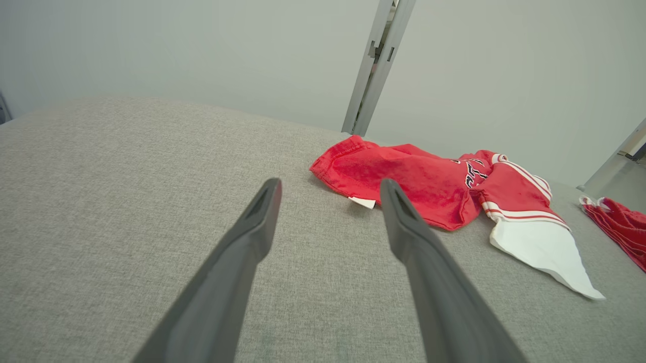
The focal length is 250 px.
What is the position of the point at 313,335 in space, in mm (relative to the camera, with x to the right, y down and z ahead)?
(-7, 108, 163)

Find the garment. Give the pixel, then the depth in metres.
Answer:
(403, 176), 0.281 metres

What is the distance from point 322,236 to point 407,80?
598mm

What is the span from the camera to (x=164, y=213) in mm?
207

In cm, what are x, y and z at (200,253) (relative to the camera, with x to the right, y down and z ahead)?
(-9.4, 6.1, 18.7)

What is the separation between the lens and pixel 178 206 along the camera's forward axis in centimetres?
21.6

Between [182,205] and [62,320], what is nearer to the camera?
[62,320]

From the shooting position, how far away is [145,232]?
19.0cm

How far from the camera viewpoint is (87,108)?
12.70 inches

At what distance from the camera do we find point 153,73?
2.060 ft

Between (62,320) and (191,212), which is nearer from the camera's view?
(62,320)

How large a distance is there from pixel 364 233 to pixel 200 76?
625 millimetres

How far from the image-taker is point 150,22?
0.564 m

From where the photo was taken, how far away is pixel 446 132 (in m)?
0.776

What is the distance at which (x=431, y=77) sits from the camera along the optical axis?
0.676m

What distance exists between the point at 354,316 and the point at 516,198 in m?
0.317

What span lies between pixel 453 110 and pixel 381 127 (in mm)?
220
